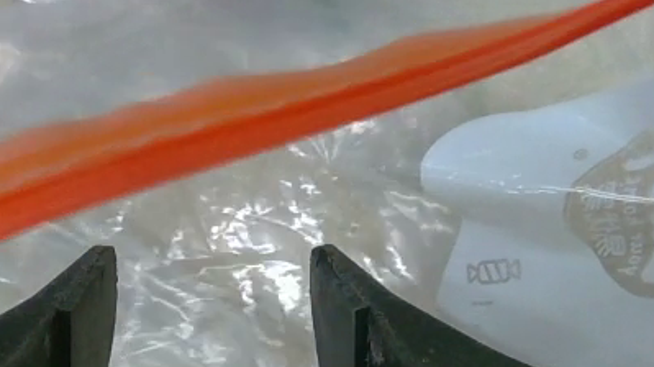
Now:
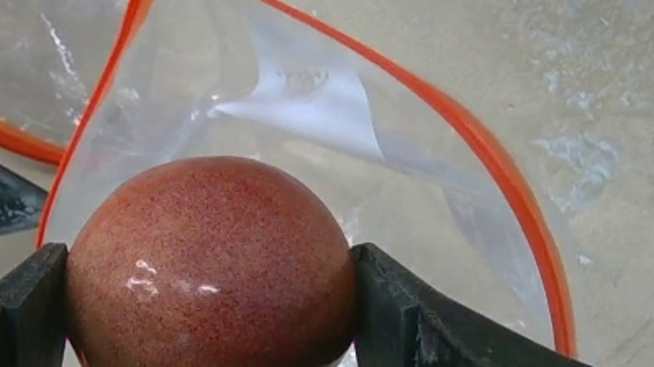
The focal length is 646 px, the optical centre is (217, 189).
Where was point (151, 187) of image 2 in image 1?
moved
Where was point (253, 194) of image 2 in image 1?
moved
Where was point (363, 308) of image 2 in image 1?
on the gripper
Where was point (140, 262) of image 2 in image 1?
moved
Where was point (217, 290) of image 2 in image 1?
moved
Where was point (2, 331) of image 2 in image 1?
on the gripper
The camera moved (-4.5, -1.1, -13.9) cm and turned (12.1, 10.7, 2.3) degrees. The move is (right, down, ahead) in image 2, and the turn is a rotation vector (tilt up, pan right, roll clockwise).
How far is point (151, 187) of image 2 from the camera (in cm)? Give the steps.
Same point in image 1: it moved, so can't triangulate
Depth by eye ≈ 12.8 cm
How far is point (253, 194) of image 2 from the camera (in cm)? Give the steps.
Same point in image 1: it moved, so can't triangulate
Depth by eye ≈ 12.5 cm
